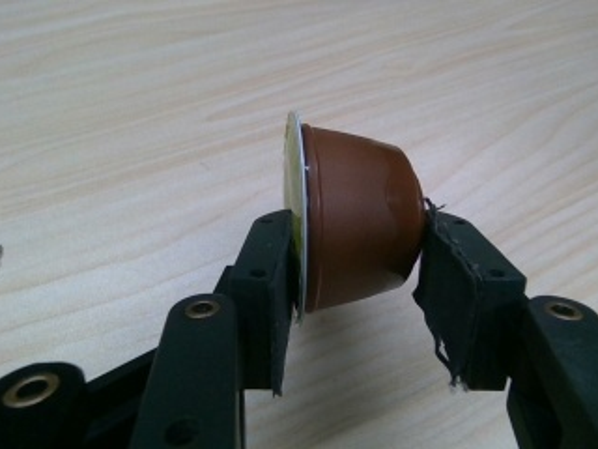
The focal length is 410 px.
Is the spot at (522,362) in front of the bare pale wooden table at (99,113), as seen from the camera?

yes

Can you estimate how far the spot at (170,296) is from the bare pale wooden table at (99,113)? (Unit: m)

roughly 0.102m

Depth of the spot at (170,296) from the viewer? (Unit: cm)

roughly 14.6cm

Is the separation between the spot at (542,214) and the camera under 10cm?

no

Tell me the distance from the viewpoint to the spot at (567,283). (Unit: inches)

roughly 5.7in

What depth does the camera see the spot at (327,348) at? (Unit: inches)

roughly 5.3in

